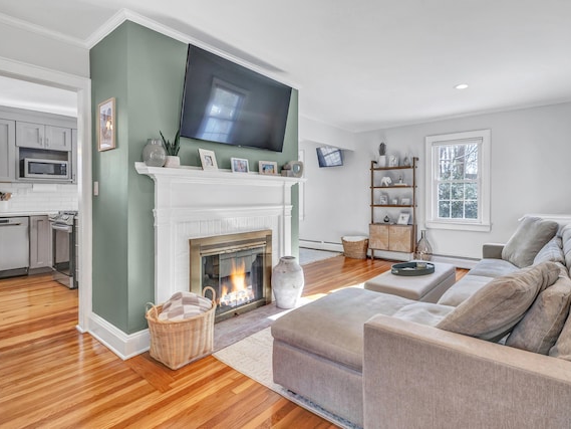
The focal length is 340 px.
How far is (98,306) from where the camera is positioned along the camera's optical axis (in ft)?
8.82

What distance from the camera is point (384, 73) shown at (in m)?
3.46

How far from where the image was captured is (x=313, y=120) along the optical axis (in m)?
5.46

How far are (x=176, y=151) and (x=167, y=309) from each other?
117cm

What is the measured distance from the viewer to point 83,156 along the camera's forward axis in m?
2.72

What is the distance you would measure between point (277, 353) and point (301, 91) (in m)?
3.15

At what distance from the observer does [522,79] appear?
3.62 meters

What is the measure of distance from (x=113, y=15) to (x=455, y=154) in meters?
4.95

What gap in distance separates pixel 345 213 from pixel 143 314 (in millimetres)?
4774

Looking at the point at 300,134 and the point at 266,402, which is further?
the point at 300,134

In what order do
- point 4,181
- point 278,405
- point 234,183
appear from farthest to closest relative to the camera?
1. point 4,181
2. point 234,183
3. point 278,405

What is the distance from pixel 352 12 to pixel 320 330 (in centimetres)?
208

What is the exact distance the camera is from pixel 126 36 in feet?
7.58

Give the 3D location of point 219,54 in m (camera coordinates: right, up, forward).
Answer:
(-0.57, 1.38, 2.89)

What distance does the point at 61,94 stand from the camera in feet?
13.2

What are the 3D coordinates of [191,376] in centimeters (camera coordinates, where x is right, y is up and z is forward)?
(-59, -102, 211)

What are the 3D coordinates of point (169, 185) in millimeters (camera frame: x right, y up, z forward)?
(-869, 217, 2500)

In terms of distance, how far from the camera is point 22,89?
384 cm

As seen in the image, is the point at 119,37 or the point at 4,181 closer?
the point at 119,37

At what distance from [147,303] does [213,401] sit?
0.95 m

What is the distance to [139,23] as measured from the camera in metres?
2.35

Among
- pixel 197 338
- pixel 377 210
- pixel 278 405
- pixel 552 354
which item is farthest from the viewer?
pixel 377 210

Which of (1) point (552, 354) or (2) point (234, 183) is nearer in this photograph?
(1) point (552, 354)
